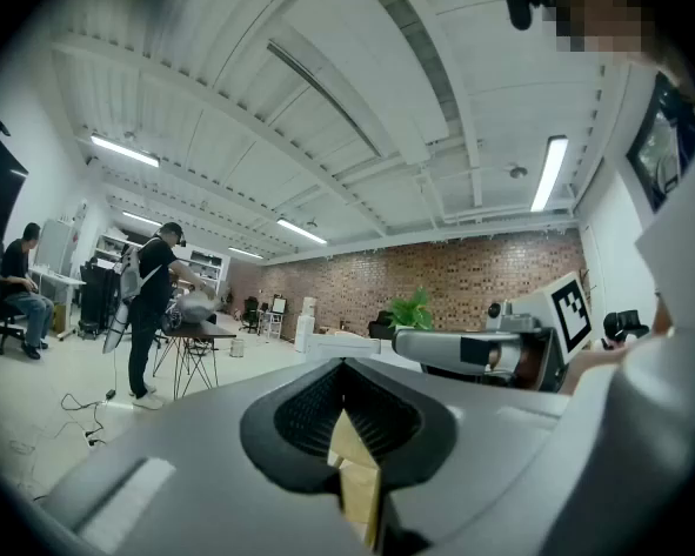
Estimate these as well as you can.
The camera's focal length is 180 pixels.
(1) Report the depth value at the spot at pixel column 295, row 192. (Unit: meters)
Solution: About 2.757 meters.
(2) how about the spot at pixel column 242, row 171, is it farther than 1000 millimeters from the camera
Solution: Yes.
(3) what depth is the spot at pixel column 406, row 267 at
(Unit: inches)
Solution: About 125.2 inches.
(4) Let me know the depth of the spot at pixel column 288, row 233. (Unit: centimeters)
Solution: About 443.7 centimeters.
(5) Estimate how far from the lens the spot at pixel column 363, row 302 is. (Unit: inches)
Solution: About 140.7 inches.
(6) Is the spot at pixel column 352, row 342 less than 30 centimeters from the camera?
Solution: No.
